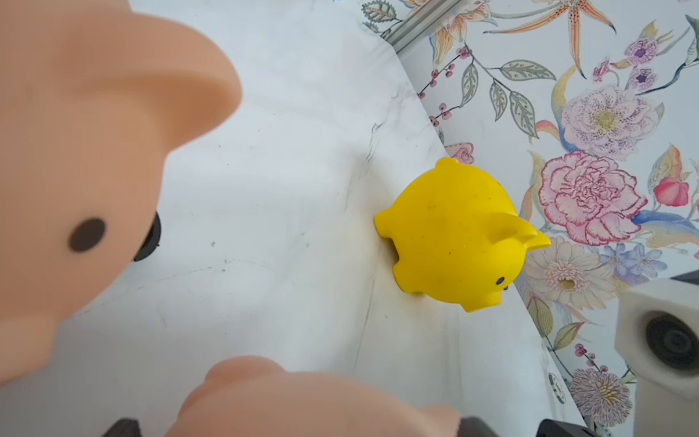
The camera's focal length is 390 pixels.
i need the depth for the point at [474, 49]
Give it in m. 0.776 metres.
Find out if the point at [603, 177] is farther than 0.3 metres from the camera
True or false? True.
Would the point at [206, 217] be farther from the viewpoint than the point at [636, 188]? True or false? False.
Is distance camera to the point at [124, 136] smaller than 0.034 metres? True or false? False.
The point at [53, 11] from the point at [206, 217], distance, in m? 0.146 metres.
